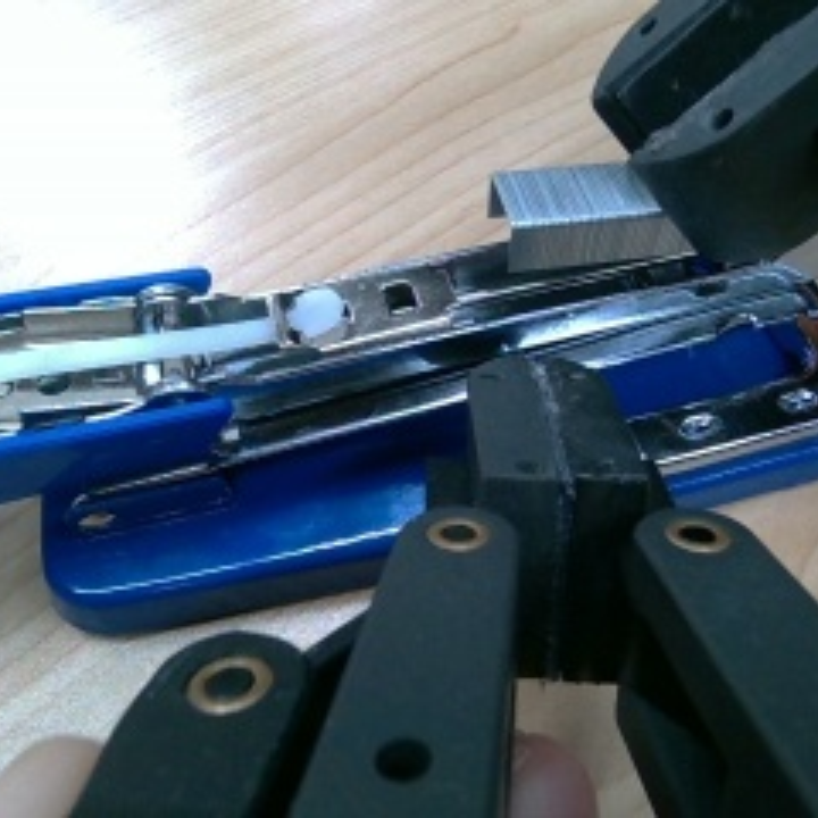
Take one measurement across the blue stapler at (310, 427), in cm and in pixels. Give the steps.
Actual span ≈ 4.3 cm
Opposite edges: (282, 289), (344, 587)
Span in pixels = √((344 − 282)² + (587 − 289)²) = 304 px
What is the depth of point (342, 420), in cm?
10.3
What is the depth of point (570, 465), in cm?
6.7
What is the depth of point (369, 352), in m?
0.099
